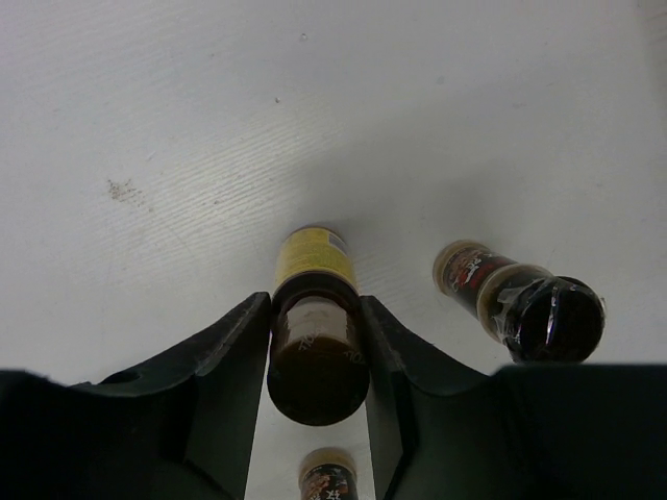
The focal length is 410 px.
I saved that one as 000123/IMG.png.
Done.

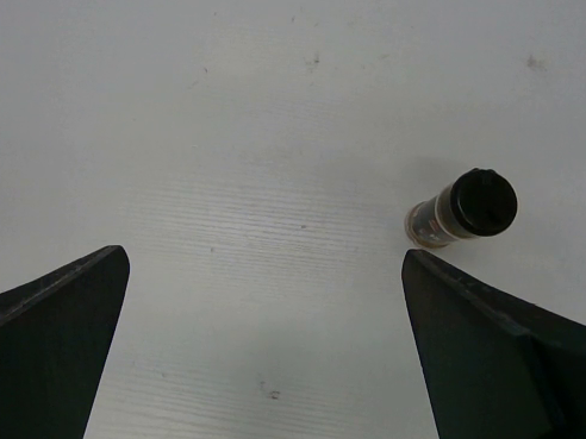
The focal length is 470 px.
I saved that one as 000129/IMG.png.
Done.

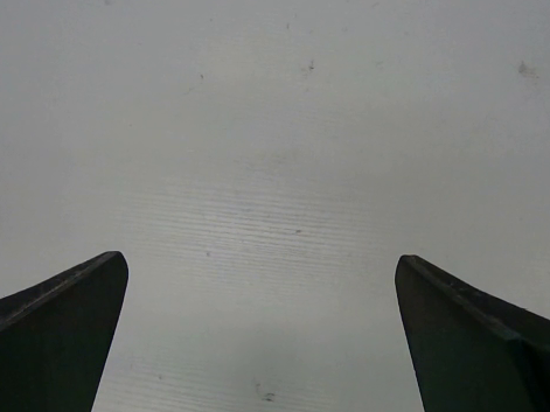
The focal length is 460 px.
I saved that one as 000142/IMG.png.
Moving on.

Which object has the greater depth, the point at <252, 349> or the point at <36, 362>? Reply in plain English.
The point at <252, 349> is farther.

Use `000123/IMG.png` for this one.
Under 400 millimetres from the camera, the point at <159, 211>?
yes

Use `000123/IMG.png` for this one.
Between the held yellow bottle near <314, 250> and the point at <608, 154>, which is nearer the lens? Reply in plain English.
Going with the held yellow bottle near <314, 250>.

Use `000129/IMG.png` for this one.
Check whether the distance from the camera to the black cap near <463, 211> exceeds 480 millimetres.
no

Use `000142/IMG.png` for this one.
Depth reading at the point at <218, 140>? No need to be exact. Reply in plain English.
Estimated at 384 millimetres.

